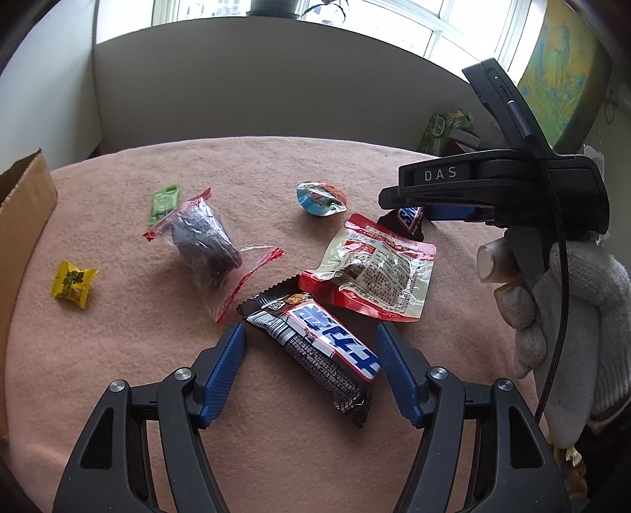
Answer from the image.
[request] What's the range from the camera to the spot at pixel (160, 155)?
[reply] Maybe 8.2 inches.
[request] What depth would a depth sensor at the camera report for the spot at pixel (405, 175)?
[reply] I'd say 5.2 inches.
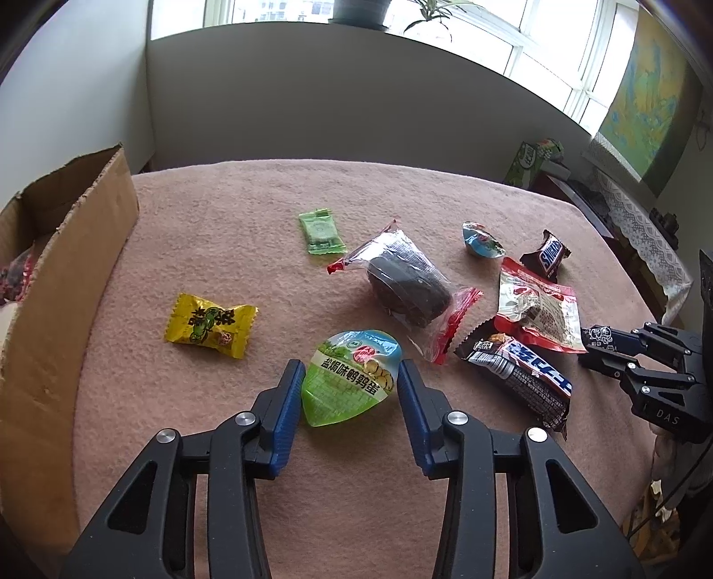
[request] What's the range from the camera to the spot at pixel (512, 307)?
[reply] Maybe 6.4 inches.
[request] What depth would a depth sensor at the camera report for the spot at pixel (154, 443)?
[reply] I'd say 2.2 inches.
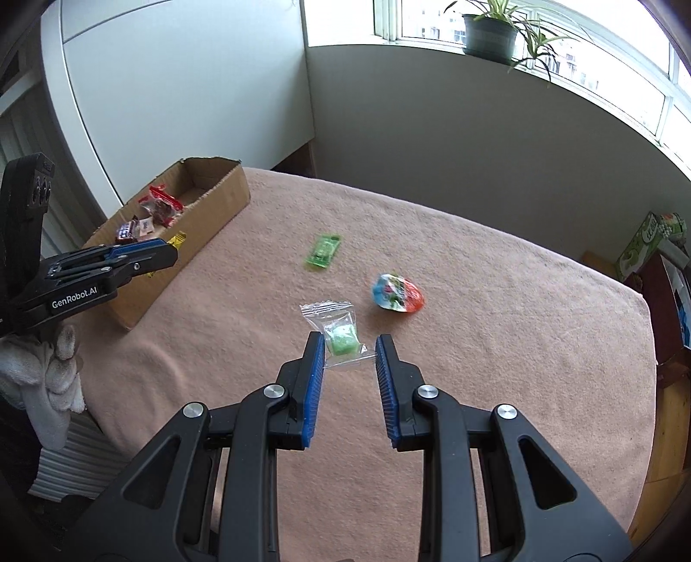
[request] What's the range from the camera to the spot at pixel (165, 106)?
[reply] Maybe 12.9 inches.
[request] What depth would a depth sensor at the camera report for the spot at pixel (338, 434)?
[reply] I'd say 6.7 inches.
